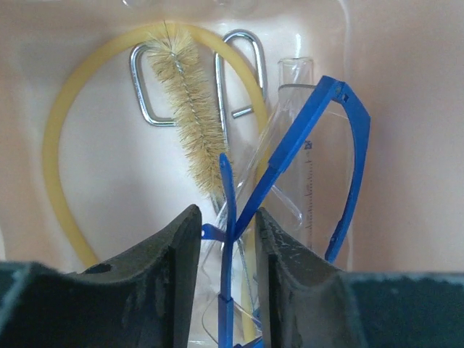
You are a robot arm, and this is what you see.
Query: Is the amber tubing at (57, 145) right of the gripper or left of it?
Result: left
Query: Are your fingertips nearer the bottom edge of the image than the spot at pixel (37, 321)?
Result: no
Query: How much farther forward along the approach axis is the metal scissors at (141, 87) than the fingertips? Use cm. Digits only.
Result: 7.1
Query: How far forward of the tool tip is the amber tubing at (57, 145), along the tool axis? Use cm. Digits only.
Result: 4.3
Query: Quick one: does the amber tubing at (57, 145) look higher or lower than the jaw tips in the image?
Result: higher
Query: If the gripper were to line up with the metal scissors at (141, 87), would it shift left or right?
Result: left
